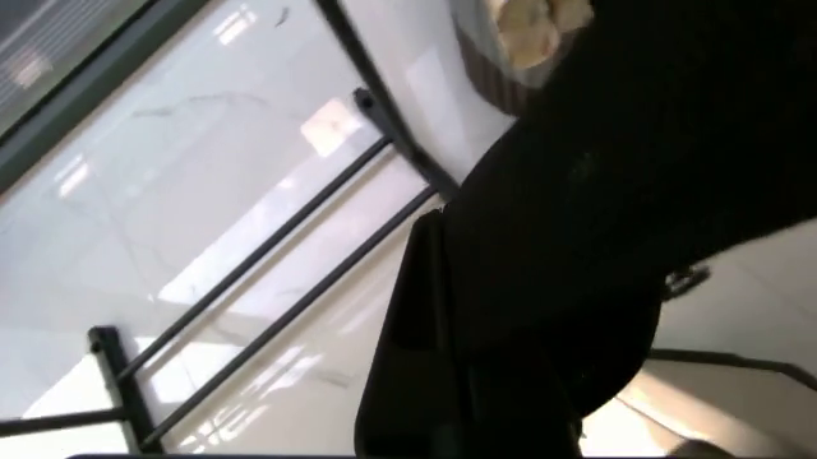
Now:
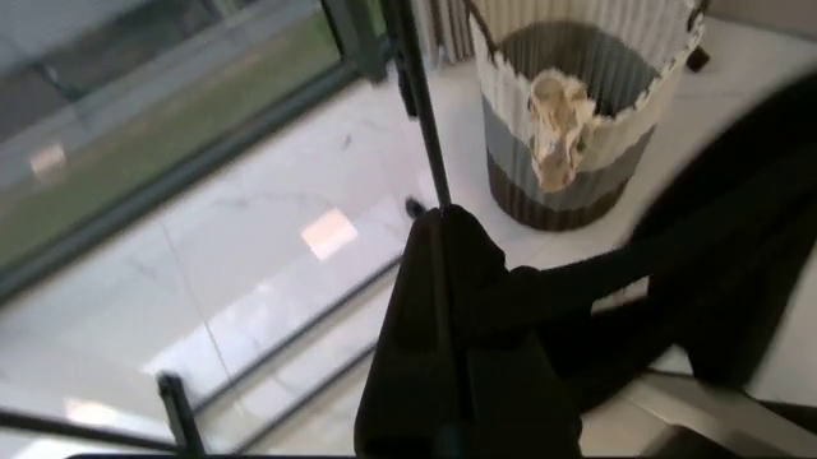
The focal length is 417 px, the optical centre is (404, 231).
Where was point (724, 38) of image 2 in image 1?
out of view
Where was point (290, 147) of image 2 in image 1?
[217, 33]
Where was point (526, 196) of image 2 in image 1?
[503, 76]
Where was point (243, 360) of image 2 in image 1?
[181, 306]
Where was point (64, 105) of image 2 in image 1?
out of view
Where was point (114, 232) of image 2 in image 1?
[28, 162]
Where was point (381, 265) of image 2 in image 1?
[329, 182]
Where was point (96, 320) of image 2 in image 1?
[27, 266]
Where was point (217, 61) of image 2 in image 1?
out of view
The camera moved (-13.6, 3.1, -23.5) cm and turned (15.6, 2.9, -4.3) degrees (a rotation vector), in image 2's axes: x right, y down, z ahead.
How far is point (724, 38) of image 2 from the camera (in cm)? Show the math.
In image 1: out of view, so can't triangulate
Estimated depth ≈ 120.5 cm
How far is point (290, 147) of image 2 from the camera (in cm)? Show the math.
In image 1: (217, 33)
Lens distortion: small
Corrected for the turn = (217, 33) rotated by (-15.6, -2.9, 4.3) degrees = (219, 143)
Shift in x = 219 - 290 = -71 px
Pixels from centre = 219 - 404 = -185 px
Depth = (focal length × move right - pixels from centre × move ahead) / shift = (417 × (-13.6) - (-185) × (-23.5)) / (-71) = (-5671.2 - 4347.5) / (-71) = -10018.7 / (-71) = 141.1 cm
